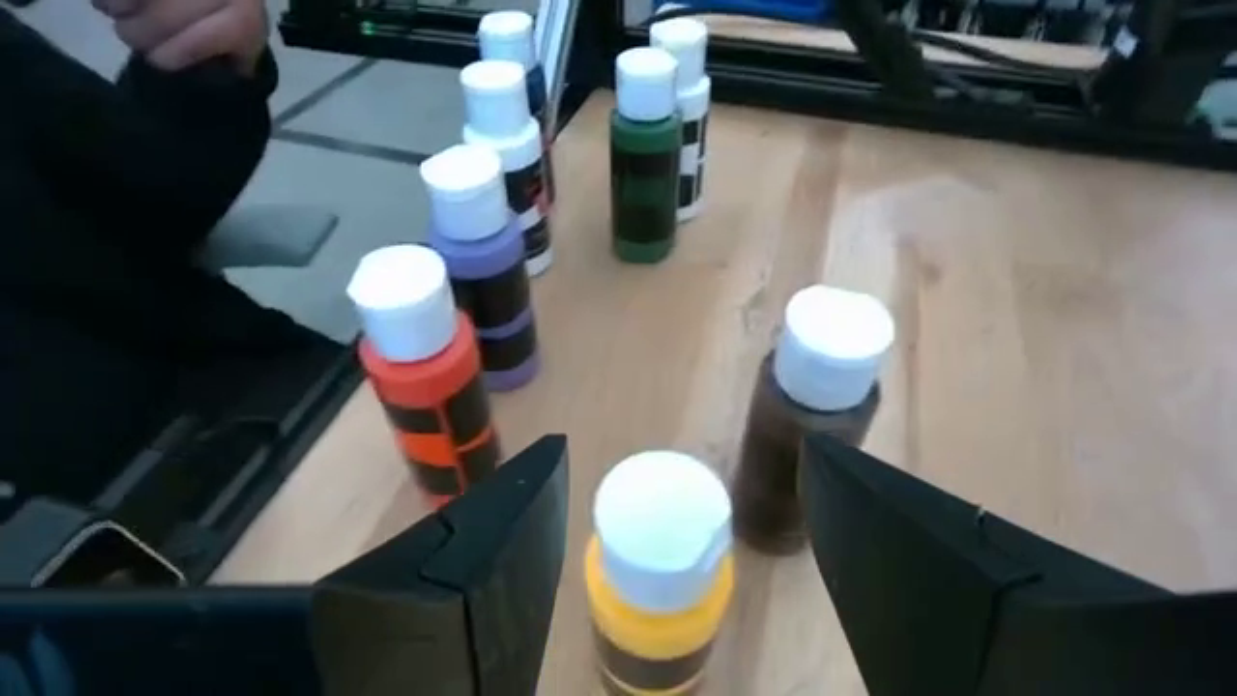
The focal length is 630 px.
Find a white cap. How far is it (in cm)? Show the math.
Location: (663, 501)
Opposite edges: (661, 451), (661, 611)
Apparent span = 611 − 451 = 160 px
Physical span ≈ 3.2 cm
Depth = focal length × physical span ÷ apparent span = 630 × 3.2 ÷ 160 = 12.6 cm
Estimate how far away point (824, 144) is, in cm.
40.3
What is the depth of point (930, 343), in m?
0.28
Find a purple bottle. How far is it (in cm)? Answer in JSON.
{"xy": [474, 231], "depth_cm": 21.0}
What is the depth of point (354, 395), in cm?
26.8
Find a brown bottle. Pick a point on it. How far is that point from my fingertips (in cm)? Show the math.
Where the fingertips would meet: pixel (682, 457), depth ≈ 10.9 cm
Brown bottle: pixel (818, 389), depth ≈ 15.6 cm
Forward = object depth − fingertip depth = 15.6 − 10.9 = 4.7 cm
Right of the fingertips ≈ 3.9 cm
Down from the fingertips ≈ -0.9 cm
Total distance = √(forward² + right² + down²) = √(4.7² + 3.9² + (-0.9)²) = 6.2 cm
